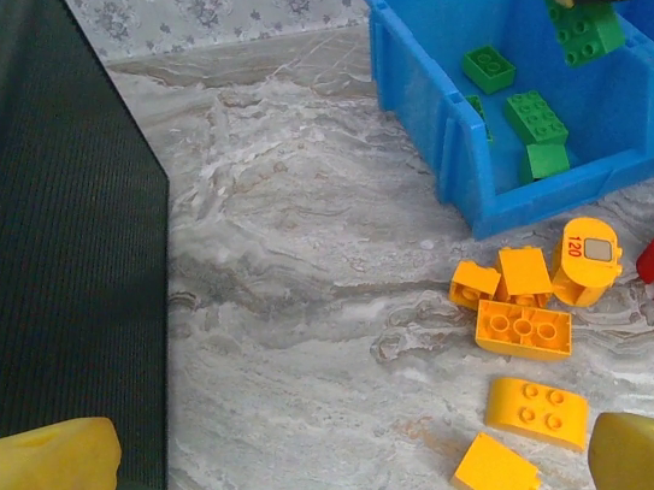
In the camera image, with column numbers increasing rightward, does the green cube brick at 529,113 have a larger or smaller column number than the gripper?
A. smaller
B. larger
Answer:
B.
Flicking between left and right images of a stereo camera here, which would appear to jump more: the green cube brick at 529,113 or the orange lego at 492,474?
A. the green cube brick
B. the orange lego
Answer:
B.
If the green cube brick at 529,113 and the orange lego at 492,474 were slid sideways until both sat on one line of sight from the camera, which would be hidden behind the other, the green cube brick at 529,113 or the orange lego at 492,474?
A. the orange lego
B. the green cube brick
Answer:
B.
